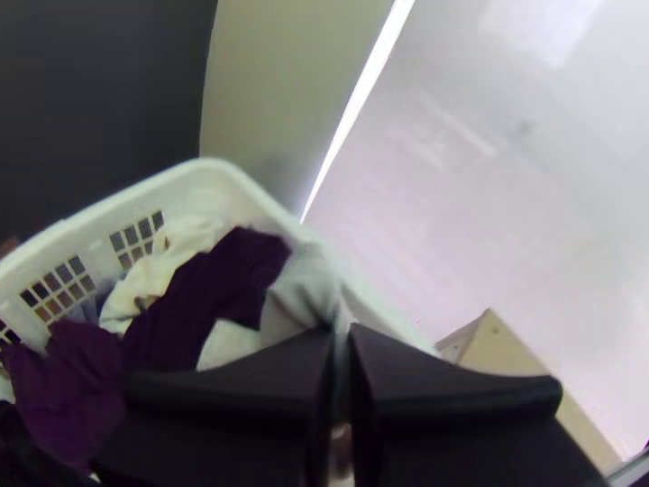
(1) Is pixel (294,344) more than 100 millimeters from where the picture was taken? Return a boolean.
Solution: False
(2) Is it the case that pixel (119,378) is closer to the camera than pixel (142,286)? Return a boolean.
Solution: True
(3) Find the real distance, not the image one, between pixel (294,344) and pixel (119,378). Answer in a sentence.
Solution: From pixel (294,344) to pixel (119,378) it is 324 millimeters.
